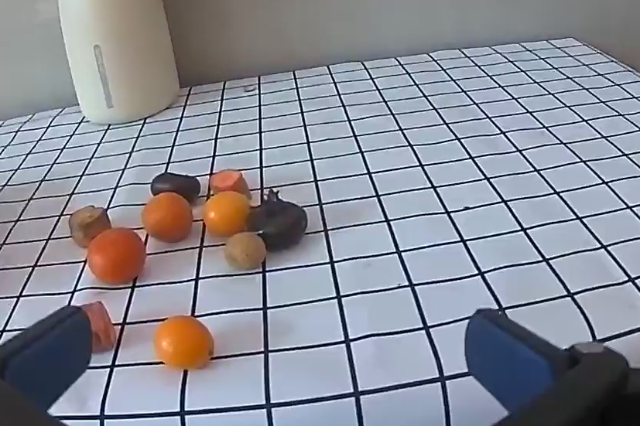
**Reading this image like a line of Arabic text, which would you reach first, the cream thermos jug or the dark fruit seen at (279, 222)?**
the dark fruit

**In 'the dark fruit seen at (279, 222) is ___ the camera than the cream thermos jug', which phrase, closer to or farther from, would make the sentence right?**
closer to

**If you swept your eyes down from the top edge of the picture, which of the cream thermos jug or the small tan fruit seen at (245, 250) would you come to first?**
the cream thermos jug

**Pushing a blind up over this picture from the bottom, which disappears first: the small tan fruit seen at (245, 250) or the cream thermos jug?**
the small tan fruit

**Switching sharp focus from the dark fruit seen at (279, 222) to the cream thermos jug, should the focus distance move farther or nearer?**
farther

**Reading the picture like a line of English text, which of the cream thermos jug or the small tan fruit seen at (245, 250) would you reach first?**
the cream thermos jug

